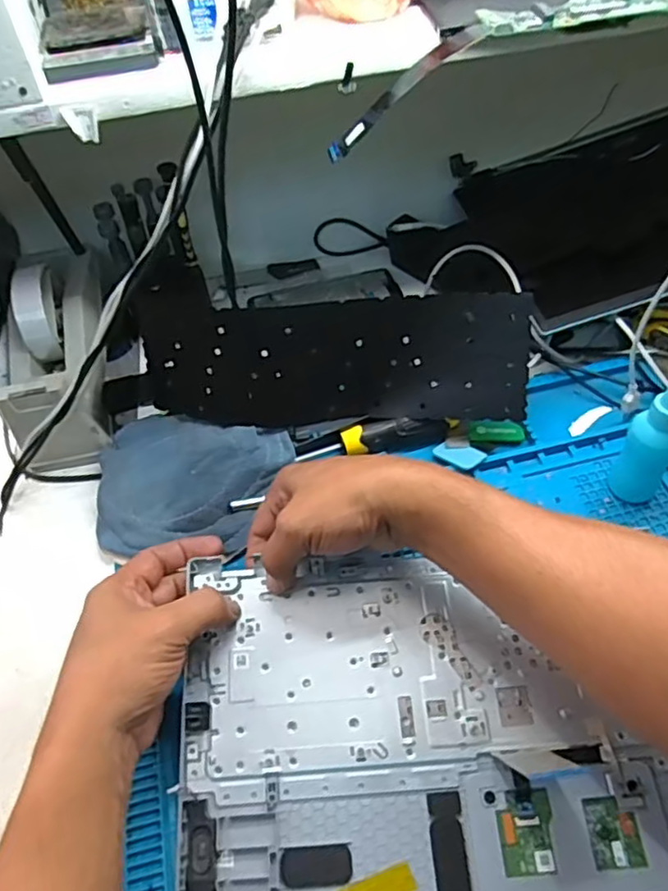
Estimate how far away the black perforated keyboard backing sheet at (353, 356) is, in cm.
51.3
